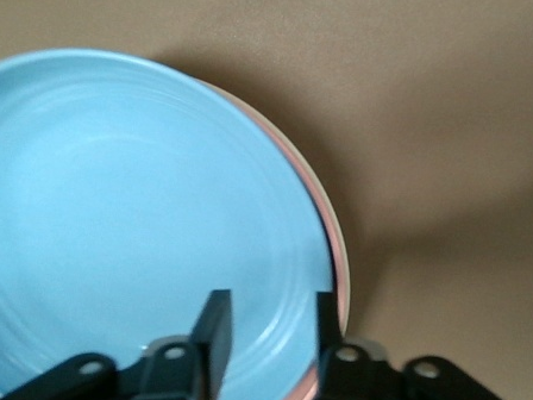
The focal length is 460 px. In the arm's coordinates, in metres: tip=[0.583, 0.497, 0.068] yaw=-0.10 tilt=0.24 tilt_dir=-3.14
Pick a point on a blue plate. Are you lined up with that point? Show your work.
Blue plate: pixel (101, 223)
Spot straight below the gripper: (305, 267)
Offset right in the image ≈ -0.109 m
Offset up in the image ≈ 0.013 m
Image right, in the arm's axes = (cos(yaw), sin(yaw)) = (cos(-0.10), sin(-0.10)) = (0.995, -0.100)
Image up, in the arm's axes = (-sin(yaw), cos(yaw)) = (0.100, 0.995)
Move = offset right * image right + offset up * image up = -0.109 * (0.995, -0.100) + 0.013 * (0.100, 0.995) = (-0.107, 0.024) m
Goal = tip + move = (0.583, 0.497) + (-0.107, 0.024) = (0.476, 0.521) m
Distance to move = sqrt((-0.107)^2 + 0.024^2) = 0.110 m
Lined up (within 0.02 m)? 0.110 >= 0.02, so no
